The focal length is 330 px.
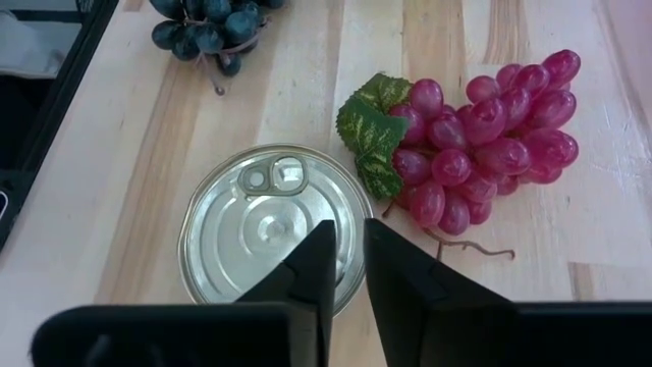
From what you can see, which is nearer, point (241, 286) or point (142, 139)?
point (241, 286)

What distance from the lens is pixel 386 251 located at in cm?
8.1

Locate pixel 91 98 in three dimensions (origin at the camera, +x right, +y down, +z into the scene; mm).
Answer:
(-166, -59, 235)

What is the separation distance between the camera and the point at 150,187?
0.671 feet

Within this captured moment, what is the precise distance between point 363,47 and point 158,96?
148mm

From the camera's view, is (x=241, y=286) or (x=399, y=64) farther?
(x=399, y=64)

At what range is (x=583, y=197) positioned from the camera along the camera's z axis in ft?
0.604

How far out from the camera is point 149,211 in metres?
0.198

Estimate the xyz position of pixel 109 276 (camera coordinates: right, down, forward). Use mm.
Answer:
(-121, 54, 185)

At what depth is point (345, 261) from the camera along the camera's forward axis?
0.141 meters

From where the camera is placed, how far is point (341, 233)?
0.478 feet

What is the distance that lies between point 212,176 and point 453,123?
11.8 cm

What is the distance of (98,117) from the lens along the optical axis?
0.228 m

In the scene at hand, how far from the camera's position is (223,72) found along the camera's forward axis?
0.228m

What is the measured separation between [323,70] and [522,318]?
215mm

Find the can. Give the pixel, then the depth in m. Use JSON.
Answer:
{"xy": [272, 226], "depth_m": 0.150}

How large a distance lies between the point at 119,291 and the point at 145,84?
0.465ft

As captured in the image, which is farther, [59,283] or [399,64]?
[399,64]
